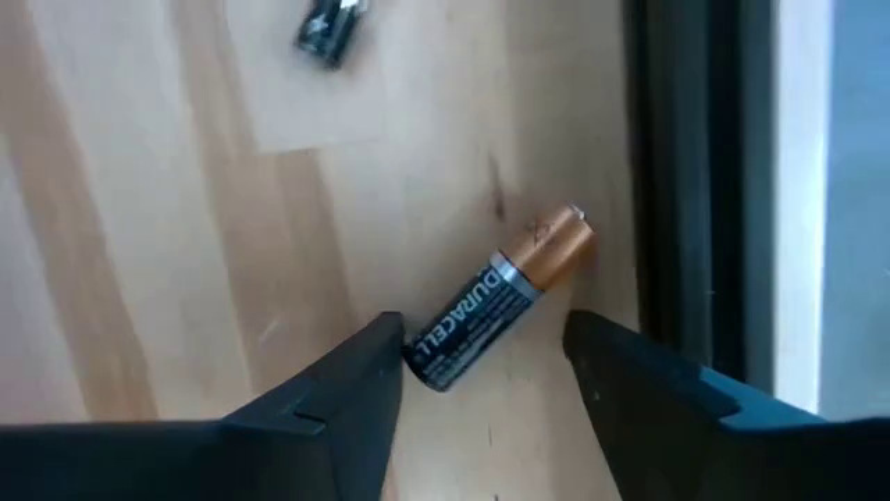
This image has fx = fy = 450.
To shift the view from the black frame rail located at [682, 183] toward the black-and-copper battery located at [494, 298], should the camera pan right or left?
Left
Which direction, right or left, would a camera pan that heads toward the black frame rail located at [682, 183]?
Right
